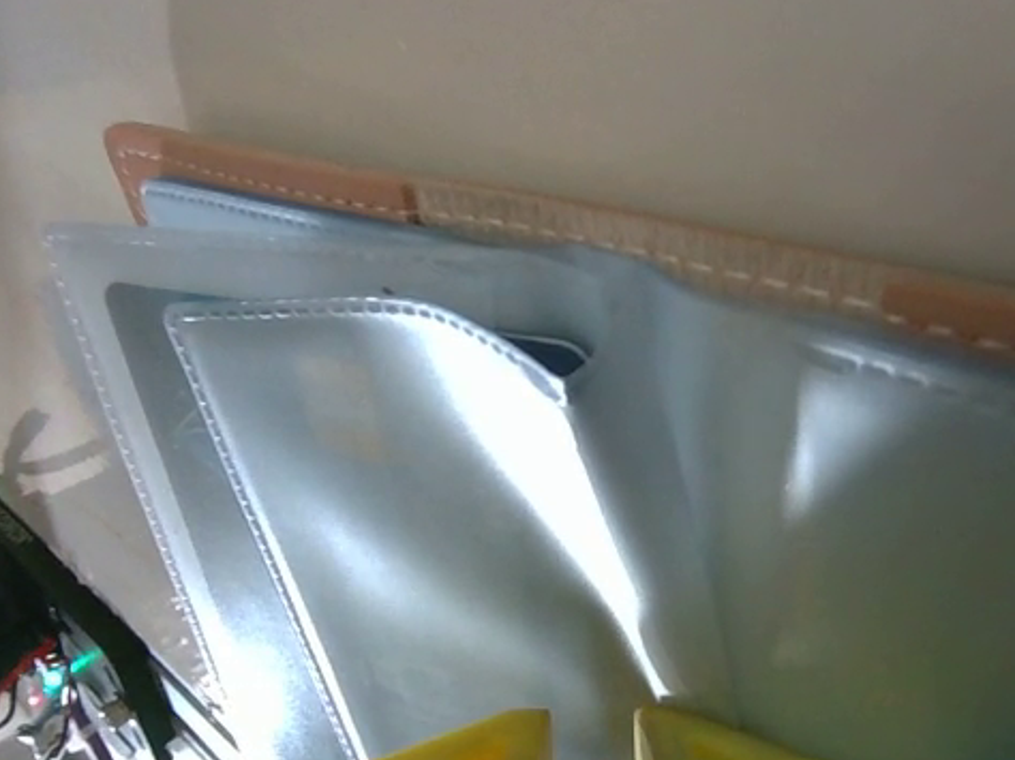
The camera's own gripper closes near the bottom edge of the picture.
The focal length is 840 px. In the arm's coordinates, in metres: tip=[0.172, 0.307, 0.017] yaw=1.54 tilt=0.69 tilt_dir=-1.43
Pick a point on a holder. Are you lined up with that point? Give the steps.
Holder: pixel (444, 517)
Where the gripper would land if lowered vertically: (598, 750)
Offset right in the picture ≈ -0.020 m
Offset up in the picture ≈ 0.025 m
Picture right, in the arm's axes = (cos(yaw), sin(yaw)) = (cos(1.54), sin(1.54)) = (0.031, 1.000)
Picture up, in the arm's axes = (-sin(yaw), cos(yaw)) = (-1.000, 0.031)
Move = offset right × picture right + offset up × picture up = -0.020 × (0.031, 1.000) + 0.025 × (-1.000, 0.031) = (-0.026, -0.019) m
Target = tip + move = (0.172, 0.307) + (-0.026, -0.019) = (0.146, 0.288) m
Distance to move = √((-0.026)² + (-0.019)²) = 0.032 m
Lined up (within 0.02 m)? 0.032 ≥ 0.02, so no
